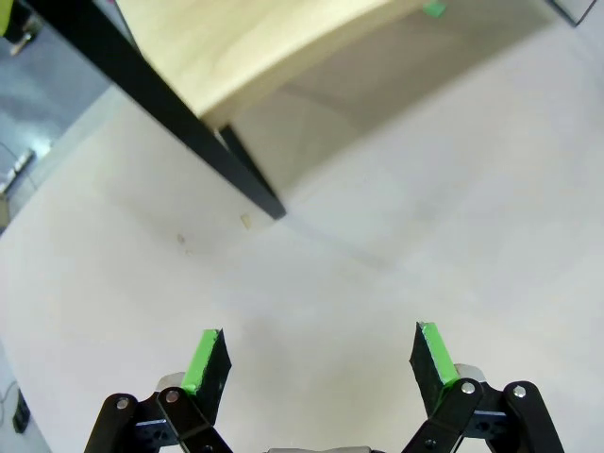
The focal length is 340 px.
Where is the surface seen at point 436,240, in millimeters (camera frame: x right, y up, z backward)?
(98, -6, -249)

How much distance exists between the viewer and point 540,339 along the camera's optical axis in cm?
22.4

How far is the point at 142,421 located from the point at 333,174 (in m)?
0.222

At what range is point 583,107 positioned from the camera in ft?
0.795

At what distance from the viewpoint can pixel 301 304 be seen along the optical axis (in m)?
0.256

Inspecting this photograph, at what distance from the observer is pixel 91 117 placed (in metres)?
1.412

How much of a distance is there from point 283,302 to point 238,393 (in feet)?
0.279

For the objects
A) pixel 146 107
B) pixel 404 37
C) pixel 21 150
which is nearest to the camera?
pixel 146 107

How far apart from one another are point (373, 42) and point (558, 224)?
0.231 meters

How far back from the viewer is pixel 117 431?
0.071 meters

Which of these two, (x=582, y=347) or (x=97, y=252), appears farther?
(x=97, y=252)

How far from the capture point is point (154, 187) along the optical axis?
288 millimetres

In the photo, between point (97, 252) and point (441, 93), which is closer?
point (441, 93)

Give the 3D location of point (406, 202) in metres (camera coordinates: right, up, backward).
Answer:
(0.076, 0.023, -0.256)

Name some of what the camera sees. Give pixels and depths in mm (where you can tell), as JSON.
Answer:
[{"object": "green paper scrap", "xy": [434, 8]}, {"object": "shelf", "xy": [247, 174], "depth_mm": 167}]

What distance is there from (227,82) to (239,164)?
0.048m

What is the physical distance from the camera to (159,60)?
11.6cm

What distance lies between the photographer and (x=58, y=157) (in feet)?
4.618
